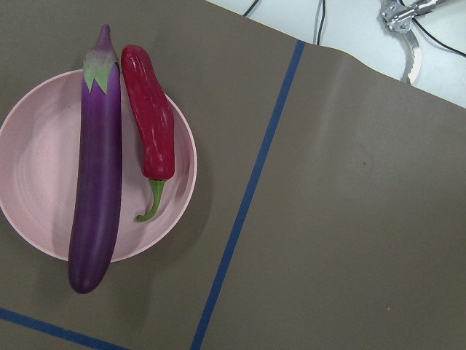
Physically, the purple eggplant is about 24.5 cm in length.
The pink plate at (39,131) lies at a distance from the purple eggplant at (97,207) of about 12.1 cm.
